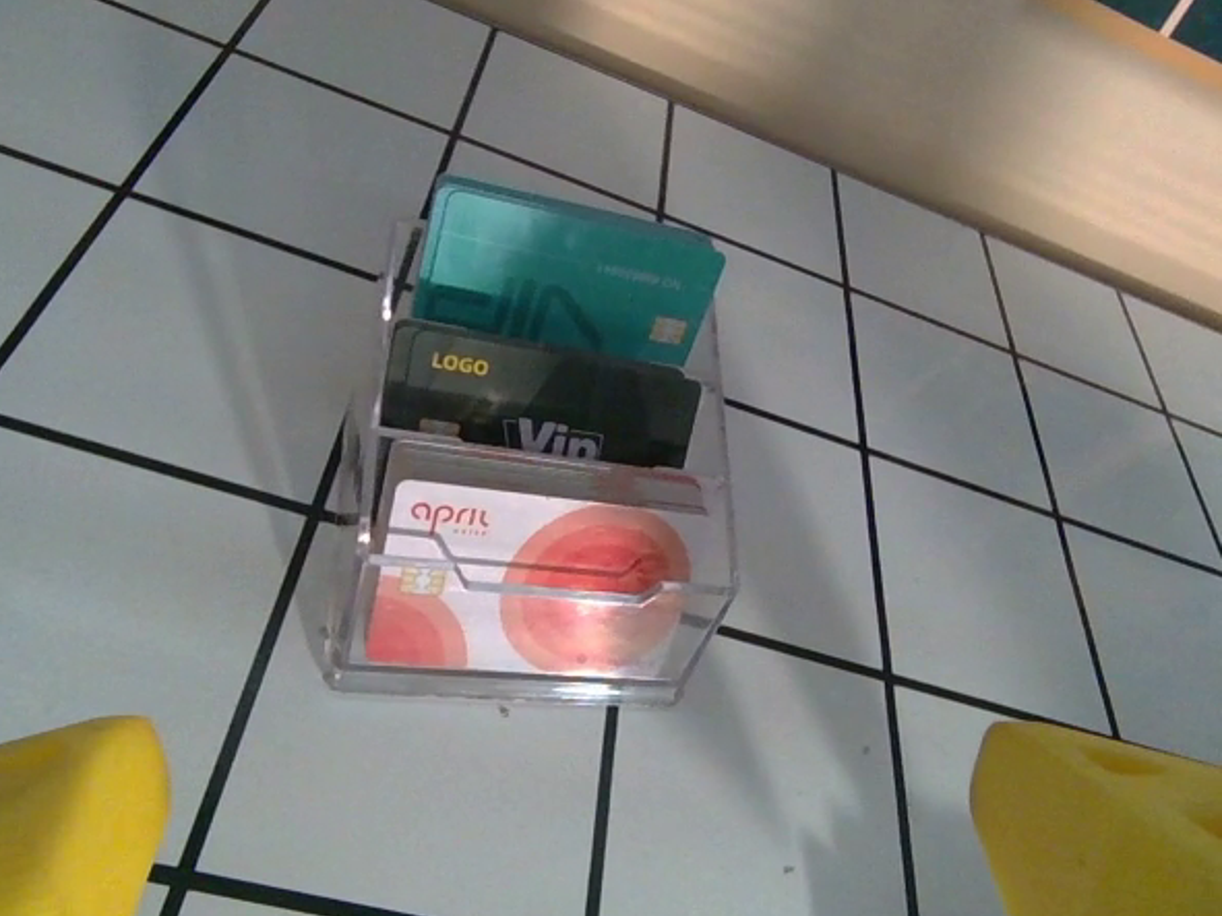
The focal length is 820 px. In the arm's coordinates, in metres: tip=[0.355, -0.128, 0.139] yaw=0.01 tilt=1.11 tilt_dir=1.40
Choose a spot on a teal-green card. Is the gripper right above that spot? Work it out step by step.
Teal-green card: pixel (565, 294)
Spot straight below the gripper: (370, 904)
Offset right in the picture ~ 0.027 m
Offset up in the picture ~ 0.157 m
Picture right, in the arm's axes = (cos(yaw), sin(yaw)) = (cos(0.01), sin(0.01)) = (1.000, 0.010)
Picture up, in the arm's axes = (-sin(yaw), cos(yaw)) = (-0.010, 1.000)
Move = offset right * picture right + offset up * picture up = 0.027 * (1.000, 0.010) + 0.157 * (-0.010, 1.000) = (0.025, 0.157) m
New position = tip + move = (0.355, -0.128) + (0.025, 0.157) = (0.380, 0.029) m
Length of the move = sqrt(0.025**2 + 0.157**2) = 0.159 m
Lined up (within 0.02 m)? 0.159 >= 0.02, so no
